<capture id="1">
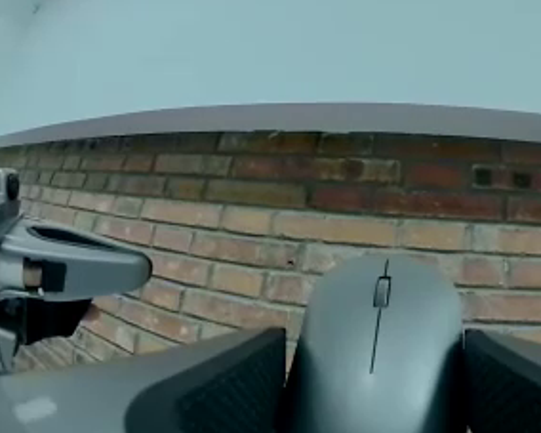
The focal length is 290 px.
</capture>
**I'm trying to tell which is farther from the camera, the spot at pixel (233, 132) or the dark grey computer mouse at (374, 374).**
the spot at pixel (233, 132)

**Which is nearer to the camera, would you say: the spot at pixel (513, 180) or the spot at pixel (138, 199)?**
the spot at pixel (513, 180)

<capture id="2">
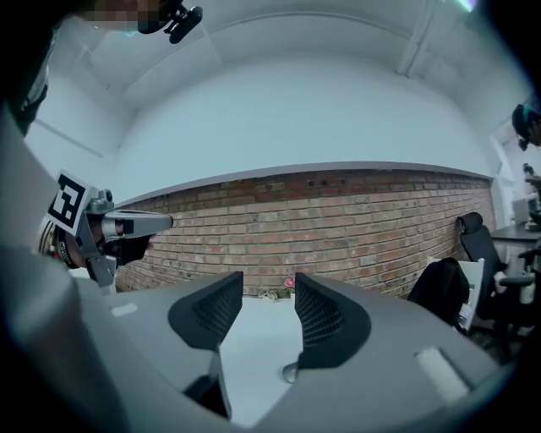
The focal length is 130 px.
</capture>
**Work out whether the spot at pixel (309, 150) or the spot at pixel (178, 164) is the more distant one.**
the spot at pixel (178, 164)

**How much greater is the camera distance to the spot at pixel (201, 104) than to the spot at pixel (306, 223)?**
4.5 inches

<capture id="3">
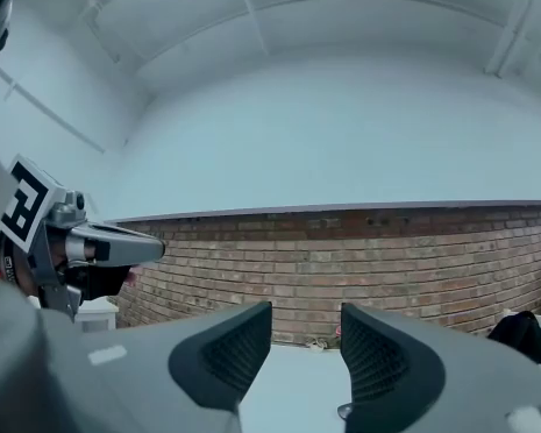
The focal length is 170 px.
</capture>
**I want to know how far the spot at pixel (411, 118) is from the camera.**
28.5 inches

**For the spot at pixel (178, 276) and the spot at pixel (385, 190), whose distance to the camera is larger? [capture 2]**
the spot at pixel (178, 276)

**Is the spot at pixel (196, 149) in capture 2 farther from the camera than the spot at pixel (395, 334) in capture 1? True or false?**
true

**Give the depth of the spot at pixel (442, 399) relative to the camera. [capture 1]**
2.6 inches

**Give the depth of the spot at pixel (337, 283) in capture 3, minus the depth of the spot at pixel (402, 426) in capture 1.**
27.5 inches

